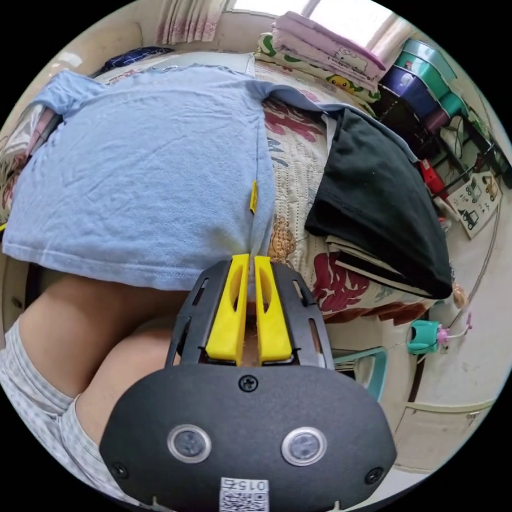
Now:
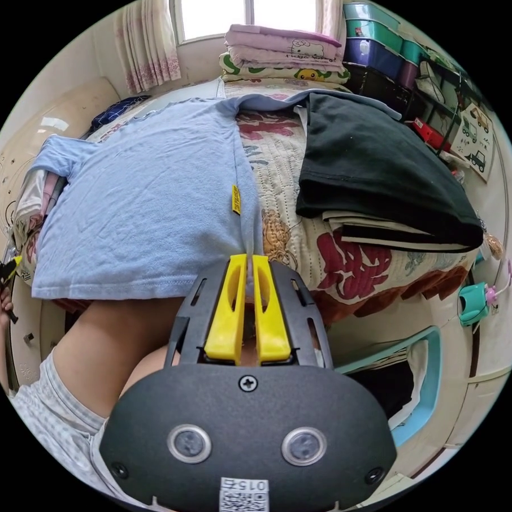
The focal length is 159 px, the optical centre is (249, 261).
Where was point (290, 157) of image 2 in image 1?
[309, 166]
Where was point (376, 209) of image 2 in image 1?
[373, 248]
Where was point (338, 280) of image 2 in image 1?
[321, 295]
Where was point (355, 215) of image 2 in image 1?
[355, 247]
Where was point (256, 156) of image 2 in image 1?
[277, 154]
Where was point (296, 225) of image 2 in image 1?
[303, 239]
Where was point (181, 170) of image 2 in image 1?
[199, 144]
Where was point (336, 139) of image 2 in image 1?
[359, 169]
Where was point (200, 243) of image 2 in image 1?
[211, 237]
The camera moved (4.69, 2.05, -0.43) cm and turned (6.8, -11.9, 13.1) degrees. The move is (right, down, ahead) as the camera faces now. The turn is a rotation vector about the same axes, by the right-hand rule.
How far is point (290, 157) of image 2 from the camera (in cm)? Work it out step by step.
Match in image 1: (309, 166)
Lens distortion: too large to triangulate
Depth ≈ 25.0 cm
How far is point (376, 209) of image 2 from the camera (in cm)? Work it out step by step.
Match in image 1: (373, 248)
Lens distortion: too large to triangulate
Depth ≈ 14.8 cm
